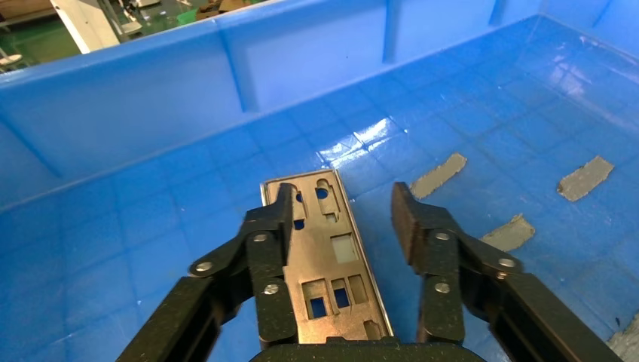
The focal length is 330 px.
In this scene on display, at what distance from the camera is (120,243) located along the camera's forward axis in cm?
18.3

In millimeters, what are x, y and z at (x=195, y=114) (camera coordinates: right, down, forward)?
(-83, -47, 216)

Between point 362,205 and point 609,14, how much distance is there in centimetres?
28.9

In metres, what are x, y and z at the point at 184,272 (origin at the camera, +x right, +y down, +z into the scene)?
(-0.071, 0.046, 0.171)

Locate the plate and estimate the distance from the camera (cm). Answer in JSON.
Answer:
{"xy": [331, 260], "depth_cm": 16.8}

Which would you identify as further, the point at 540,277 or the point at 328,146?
the point at 328,146

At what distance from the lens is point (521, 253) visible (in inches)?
6.72

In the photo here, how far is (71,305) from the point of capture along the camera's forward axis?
0.16 meters

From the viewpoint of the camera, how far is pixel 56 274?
17.2cm

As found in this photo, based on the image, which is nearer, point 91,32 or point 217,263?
point 217,263

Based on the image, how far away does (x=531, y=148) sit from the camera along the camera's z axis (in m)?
0.22

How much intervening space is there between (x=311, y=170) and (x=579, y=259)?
0.504 feet

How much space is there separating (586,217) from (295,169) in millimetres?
171

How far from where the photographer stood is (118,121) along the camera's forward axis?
0.20 metres

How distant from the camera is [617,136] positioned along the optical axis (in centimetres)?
22.1

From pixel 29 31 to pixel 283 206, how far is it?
331.7 cm

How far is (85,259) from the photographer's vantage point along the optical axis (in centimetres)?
17.7
